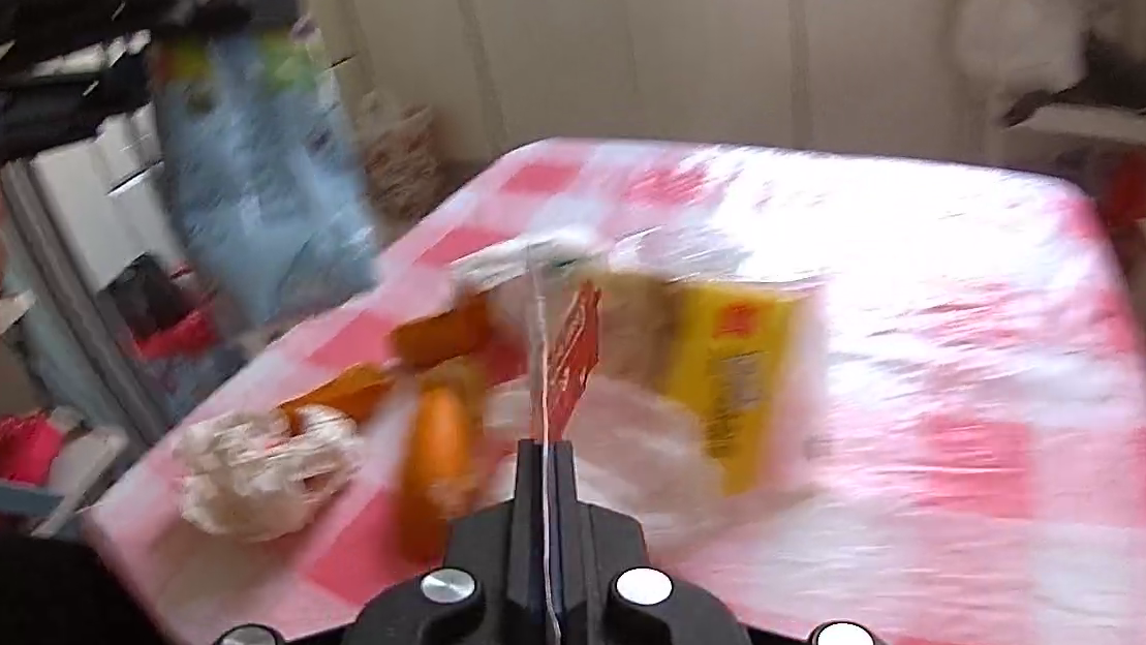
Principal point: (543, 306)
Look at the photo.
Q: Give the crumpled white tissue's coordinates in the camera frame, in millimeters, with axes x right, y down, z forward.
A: (-117, 70, 233)
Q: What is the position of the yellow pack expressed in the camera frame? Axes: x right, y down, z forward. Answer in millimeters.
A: (70, 29, 239)
